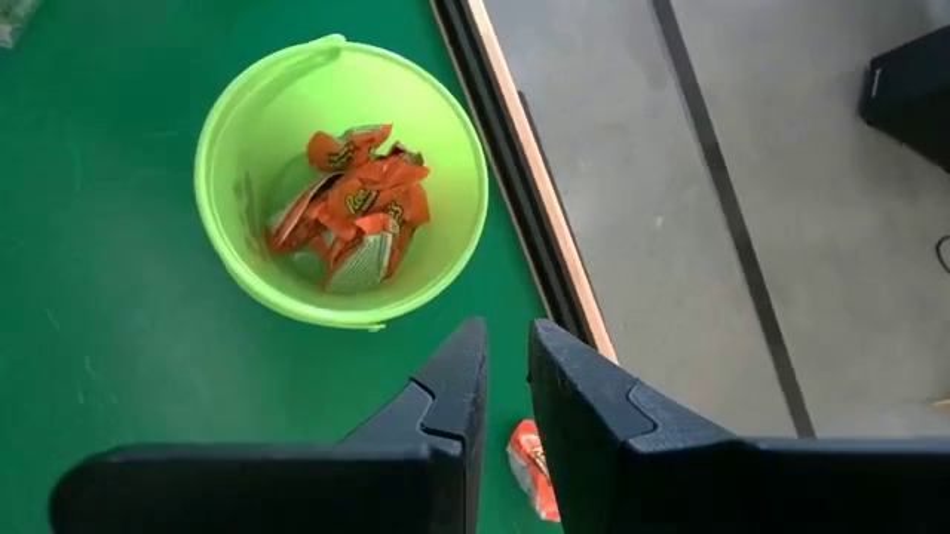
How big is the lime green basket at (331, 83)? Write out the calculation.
Physical span ≈ 14.6 cm
Opposite edges: (269, 56), (413, 309)
Span in the image = √((413 - 269)² + (309 - 56)²) = 291 px
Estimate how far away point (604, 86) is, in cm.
144.5
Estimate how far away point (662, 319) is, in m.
1.445
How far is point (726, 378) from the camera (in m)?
1.508
